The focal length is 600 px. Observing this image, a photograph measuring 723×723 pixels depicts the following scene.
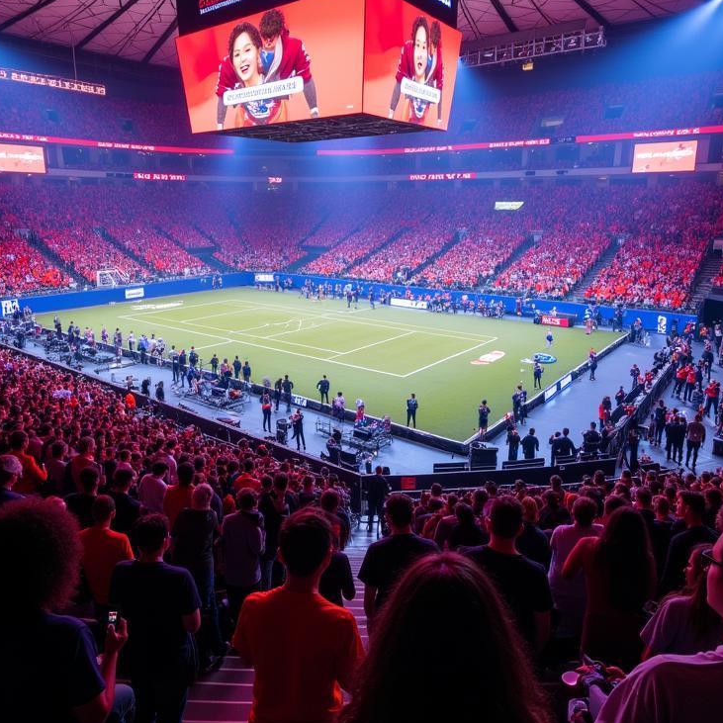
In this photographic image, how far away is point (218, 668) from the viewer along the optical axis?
6.02 m

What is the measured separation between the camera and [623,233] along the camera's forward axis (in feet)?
147

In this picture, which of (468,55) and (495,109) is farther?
(495,109)

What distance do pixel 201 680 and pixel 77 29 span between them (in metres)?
50.3

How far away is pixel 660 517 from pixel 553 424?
560 inches

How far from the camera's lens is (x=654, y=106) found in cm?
4572

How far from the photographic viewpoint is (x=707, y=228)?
39.9 meters

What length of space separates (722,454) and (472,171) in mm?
42539

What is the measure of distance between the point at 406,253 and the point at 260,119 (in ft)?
116

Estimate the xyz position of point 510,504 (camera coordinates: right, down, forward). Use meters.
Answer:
(1.03, 0.98, 4.20)

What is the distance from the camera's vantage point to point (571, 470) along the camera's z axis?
15894 millimetres

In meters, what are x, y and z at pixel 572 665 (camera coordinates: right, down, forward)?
(1.62, 2.32, 4.76)

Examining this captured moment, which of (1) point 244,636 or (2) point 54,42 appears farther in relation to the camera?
(2) point 54,42

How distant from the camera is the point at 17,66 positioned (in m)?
48.0

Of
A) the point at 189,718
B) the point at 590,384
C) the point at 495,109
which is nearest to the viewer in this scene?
the point at 189,718

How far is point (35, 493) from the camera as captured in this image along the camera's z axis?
311 inches

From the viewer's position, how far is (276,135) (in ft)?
76.2

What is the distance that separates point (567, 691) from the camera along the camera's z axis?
3911 millimetres

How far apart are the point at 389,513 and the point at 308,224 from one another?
2482 inches

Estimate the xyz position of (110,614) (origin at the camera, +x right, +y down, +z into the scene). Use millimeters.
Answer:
(-1223, 1225, 2963)

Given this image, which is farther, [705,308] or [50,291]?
[50,291]

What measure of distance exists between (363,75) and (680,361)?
18.2m

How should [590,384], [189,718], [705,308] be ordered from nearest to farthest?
1. [189,718]
2. [590,384]
3. [705,308]
